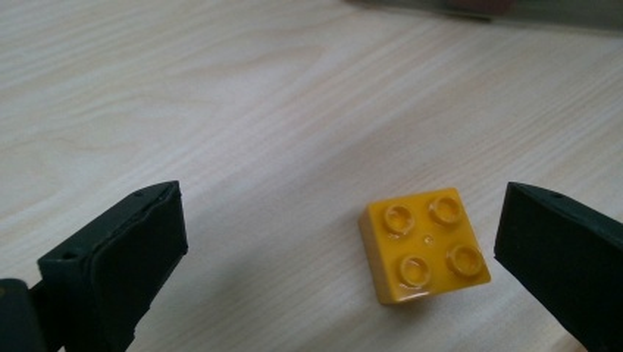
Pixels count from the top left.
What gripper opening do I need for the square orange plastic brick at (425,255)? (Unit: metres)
0.035

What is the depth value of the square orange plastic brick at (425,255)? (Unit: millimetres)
102

